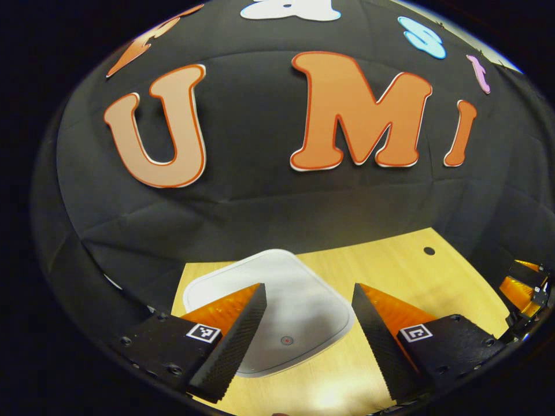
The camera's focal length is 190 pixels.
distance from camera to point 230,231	18.7 inches
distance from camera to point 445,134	12.7 inches
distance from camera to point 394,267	18.4 inches
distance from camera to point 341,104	11.0 inches
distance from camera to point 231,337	2.9 inches
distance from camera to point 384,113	11.3 inches
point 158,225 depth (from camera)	17.3 inches
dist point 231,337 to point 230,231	16.2 inches
